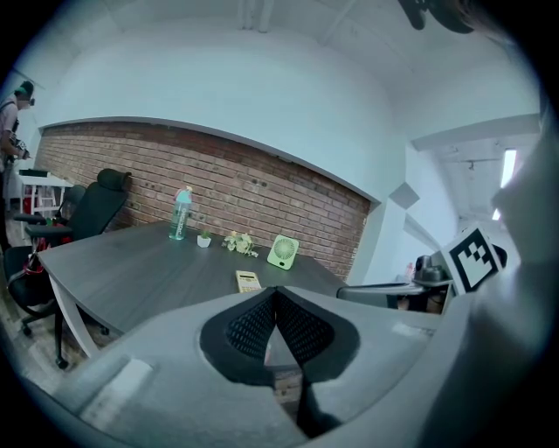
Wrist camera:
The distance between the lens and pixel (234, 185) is eighty-nine centimetres.
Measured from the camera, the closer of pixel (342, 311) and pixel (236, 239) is pixel (342, 311).
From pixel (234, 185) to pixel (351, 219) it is one hundred seven centimetres.
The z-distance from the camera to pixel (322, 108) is eighty-three centimetres.
